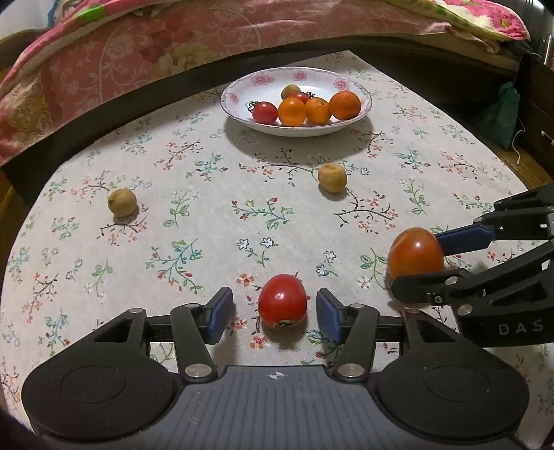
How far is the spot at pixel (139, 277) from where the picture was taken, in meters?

Roughly 0.181 m

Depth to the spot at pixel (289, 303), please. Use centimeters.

Roughly 13.9 cm

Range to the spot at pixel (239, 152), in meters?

Roughly 0.265 m

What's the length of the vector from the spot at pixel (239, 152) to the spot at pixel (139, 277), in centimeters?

Roughly 16.2 cm

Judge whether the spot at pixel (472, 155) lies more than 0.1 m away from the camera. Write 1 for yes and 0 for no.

1

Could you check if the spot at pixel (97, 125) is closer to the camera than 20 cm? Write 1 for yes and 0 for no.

0

